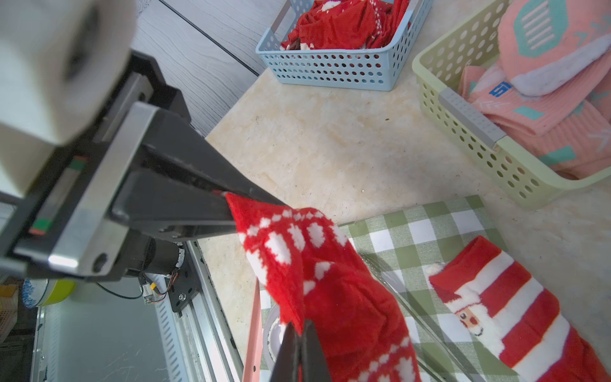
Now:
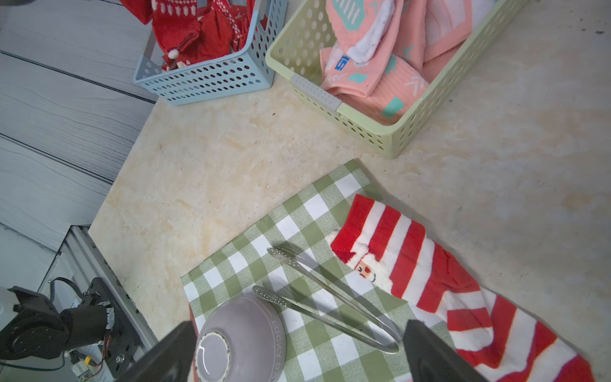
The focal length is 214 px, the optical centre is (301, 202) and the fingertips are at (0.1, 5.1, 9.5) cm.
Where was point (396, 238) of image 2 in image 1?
[519, 300]
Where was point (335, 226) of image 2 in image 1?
[438, 258]
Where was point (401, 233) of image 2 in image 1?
[528, 297]
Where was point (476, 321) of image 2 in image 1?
out of view
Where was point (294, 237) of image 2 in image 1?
[384, 253]
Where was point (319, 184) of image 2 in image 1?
[430, 209]
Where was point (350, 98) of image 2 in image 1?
[511, 132]
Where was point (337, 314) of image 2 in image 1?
[418, 350]
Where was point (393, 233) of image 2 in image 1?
[517, 293]
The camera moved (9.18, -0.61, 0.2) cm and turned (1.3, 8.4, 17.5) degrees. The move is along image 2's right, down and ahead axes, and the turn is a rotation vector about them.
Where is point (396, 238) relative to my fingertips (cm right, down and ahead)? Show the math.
Same point in image 1: (519, 300)
Lens distortion: small
Corrected for the turn = (519, 300) rotated by (-1.3, -8.4, -17.5) degrees = (481, 235)
Parallax in x = 481 − 396 = 85 px
Pixels from centre = 481 − 301 = 180 px
Depth = (focal length × move right − pixels from centre × move ahead) ÷ parallax = (214 × 9.18 − 180 × 0.2) ÷ 85 = (1964.52 − 36) ÷ 85 = 1928.52 ÷ 85 = 22.7 cm
Right of the camera ≈ 10.0 cm
Down from the camera ≈ 3.5 cm
Offset = (right, down, depth) − fingertips = (10.0, 3.5, 22.7) − (0.1, 5.1, 9.5) = (9.9, -1.6, 13.2) cm
Would the fingertips close on that exact spot? no
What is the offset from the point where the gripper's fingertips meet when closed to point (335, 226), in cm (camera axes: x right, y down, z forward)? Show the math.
Same point in image 1: (438, 258)
Lens distortion: small
Corrected for the turn = (438, 258) rotated by (-1.3, -8.4, -17.5) degrees = (408, 222)
Parallax in x = 408 − 335 = 73 px
Pixels from centre = 408 − 301 = 107 px
Depth = (focal length × move right − pixels from centre × move ahead) ÷ parallax = (214 × 9.18 − 107 × 0.2) ÷ 73 = (1964.52 − 21.4) ÷ 73 = 1943.12 ÷ 73 = 26.6 cm
Right of the camera ≈ 4.3 cm
Down from the camera ≈ 2.7 cm
Offset = (right, down, depth) − fingertips = (4.3, 2.7, 26.6) − (0.1, 5.1, 9.5) = (4.2, -2.4, 17.1) cm
Would the fingertips close on that exact spot? no
